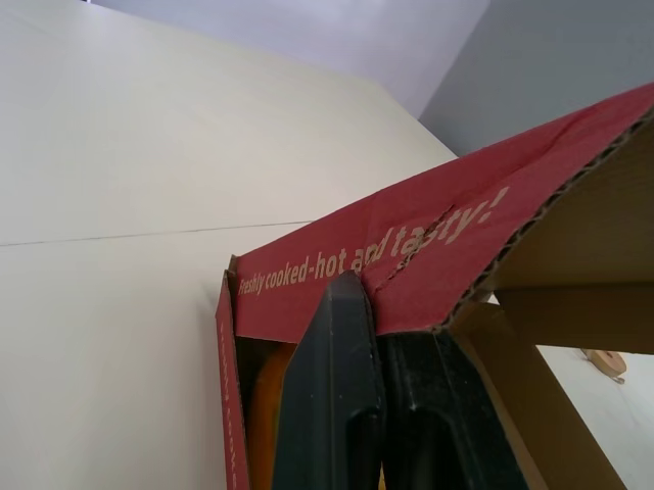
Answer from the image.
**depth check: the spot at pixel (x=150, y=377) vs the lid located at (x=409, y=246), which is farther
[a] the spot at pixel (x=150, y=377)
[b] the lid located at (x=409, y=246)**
a

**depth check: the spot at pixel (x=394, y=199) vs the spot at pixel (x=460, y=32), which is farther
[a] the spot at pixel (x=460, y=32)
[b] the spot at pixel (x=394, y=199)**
a

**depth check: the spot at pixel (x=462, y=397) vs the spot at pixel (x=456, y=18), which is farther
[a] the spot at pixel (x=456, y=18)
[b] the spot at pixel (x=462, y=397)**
a

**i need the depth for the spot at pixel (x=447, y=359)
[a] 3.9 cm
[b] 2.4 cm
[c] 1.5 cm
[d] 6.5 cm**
d

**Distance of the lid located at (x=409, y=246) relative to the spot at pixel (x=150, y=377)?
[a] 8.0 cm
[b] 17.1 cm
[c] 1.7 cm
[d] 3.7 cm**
b

